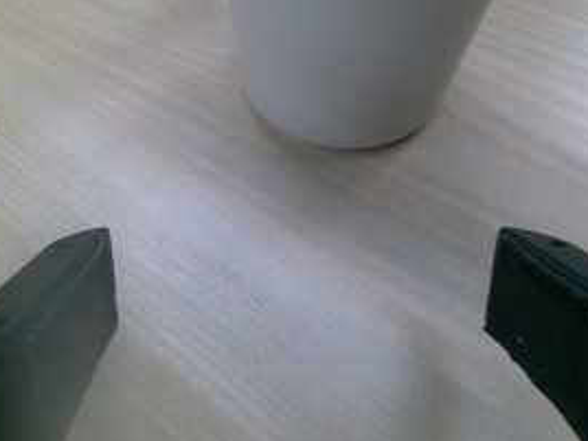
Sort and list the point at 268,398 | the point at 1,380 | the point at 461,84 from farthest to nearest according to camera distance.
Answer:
the point at 461,84, the point at 268,398, the point at 1,380

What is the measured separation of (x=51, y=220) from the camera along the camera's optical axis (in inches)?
5.63

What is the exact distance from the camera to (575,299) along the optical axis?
0.250 ft

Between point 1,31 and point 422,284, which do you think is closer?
point 422,284

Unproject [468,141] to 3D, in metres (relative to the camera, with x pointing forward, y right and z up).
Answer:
(0.160, 0.057, 0.026)

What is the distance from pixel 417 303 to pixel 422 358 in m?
0.01

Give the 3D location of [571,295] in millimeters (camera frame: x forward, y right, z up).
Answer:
(77, 43, -12)

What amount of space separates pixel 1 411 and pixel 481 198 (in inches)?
5.33

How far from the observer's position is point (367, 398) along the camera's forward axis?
0.400ft

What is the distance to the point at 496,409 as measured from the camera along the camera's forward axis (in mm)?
122

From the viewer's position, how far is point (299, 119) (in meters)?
0.14

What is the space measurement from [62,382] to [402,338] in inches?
3.45

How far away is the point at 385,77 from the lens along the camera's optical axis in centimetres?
12.4

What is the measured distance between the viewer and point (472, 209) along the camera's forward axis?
0.487 ft

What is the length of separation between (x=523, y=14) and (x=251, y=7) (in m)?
0.12

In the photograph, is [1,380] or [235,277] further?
[235,277]

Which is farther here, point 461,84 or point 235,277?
point 461,84

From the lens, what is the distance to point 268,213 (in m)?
0.15

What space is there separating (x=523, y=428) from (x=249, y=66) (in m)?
0.12

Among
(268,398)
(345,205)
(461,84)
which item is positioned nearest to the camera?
(268,398)

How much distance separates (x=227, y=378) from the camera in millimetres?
123

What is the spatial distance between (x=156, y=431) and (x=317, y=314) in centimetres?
5.1

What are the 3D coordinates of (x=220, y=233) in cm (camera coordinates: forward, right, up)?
(14.2, -2.2, -0.4)
